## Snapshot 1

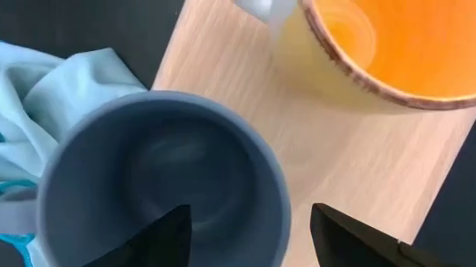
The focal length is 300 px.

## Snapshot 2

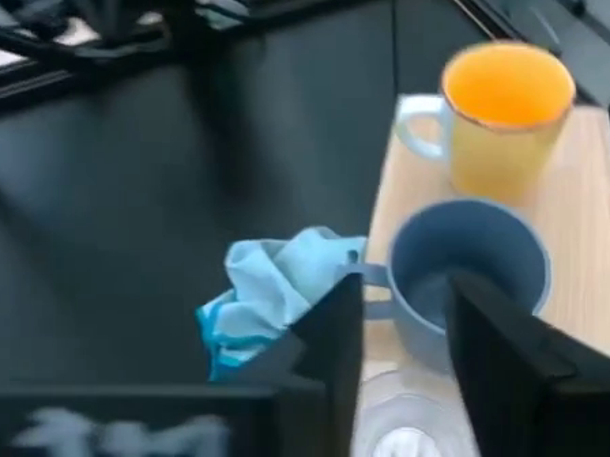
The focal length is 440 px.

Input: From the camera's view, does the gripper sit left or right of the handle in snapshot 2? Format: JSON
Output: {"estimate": "left"}
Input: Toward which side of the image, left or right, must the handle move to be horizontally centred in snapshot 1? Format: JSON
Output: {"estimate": "right"}
